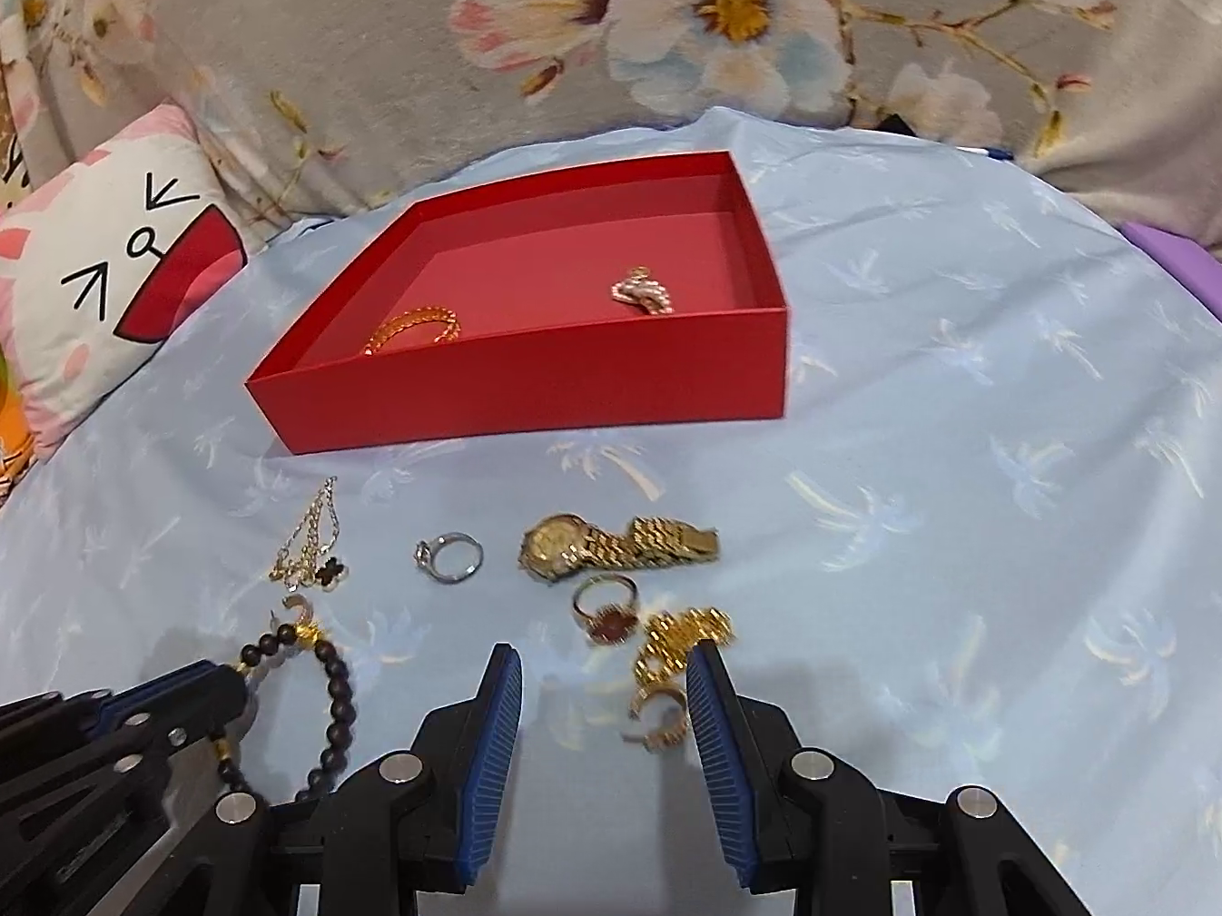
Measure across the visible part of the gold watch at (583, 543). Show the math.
True span ≈ 5.9 cm
Endpoints: (520, 552), (699, 529)
Apparent span = √((699 - 520)² + (552 - 529)²) = 180 px
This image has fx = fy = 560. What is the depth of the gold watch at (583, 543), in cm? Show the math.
Depth = focal length × true span / apparent span = 560 × 5.9 / 180 = 18.4 cm
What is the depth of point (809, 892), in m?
0.054
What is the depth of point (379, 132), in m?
0.470
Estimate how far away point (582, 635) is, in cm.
16.7
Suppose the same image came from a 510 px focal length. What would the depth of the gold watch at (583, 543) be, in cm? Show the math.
Depth = focal length × true span / apparent span = 510 × 5.9 / 180 = 16.7 cm
